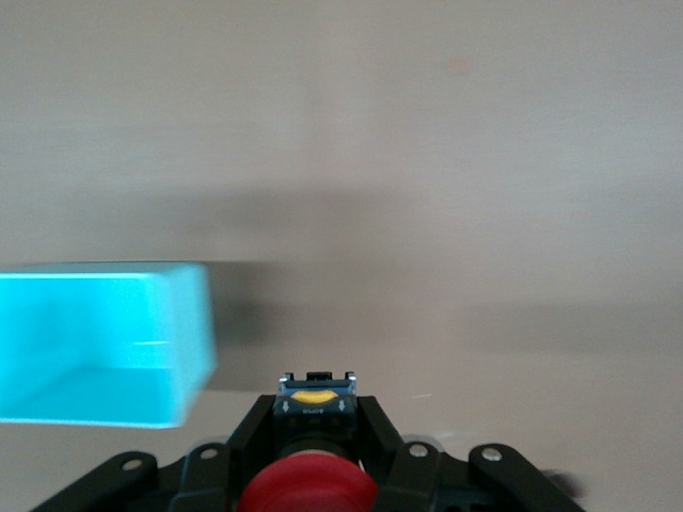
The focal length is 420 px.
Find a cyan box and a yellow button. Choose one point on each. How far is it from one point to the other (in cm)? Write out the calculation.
Cyan box: at (108, 341), depth ≈ 35.8 cm
Yellow button: at (321, 397), depth ≈ 14.2 cm
Offset in the image plane ≈ 20.0 cm
Depth offset = 35.8 − 14.2 = 21.6 cm
Total distance = √(offset in the image plane² + depth offset²) = √(20.0² + 21.6²) = 29.4 cm
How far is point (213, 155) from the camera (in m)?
0.317
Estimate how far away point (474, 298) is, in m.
0.317
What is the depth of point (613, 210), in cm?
29.3
